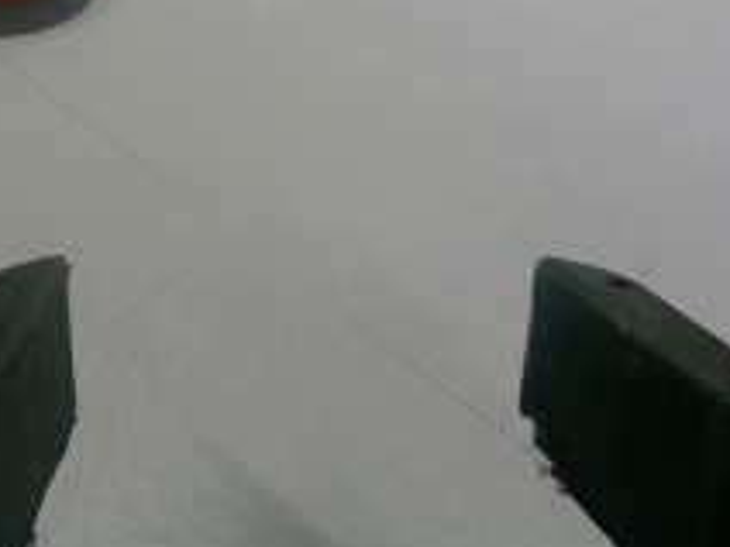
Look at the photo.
point column 46, row 125 distance from lens - 0.202 meters
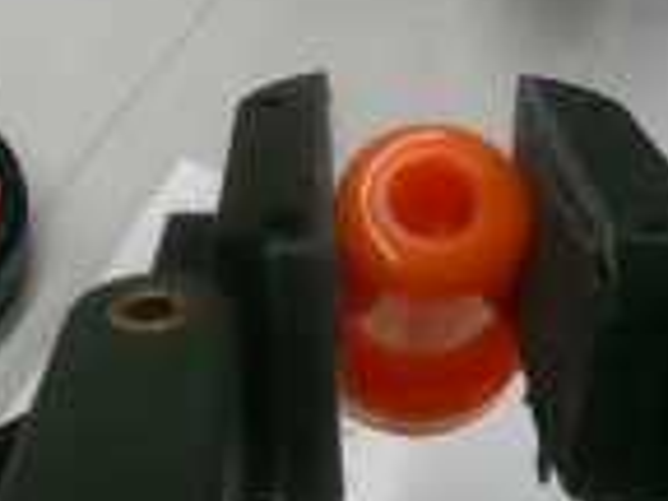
point column 554, row 317 distance from lens - 0.093 meters
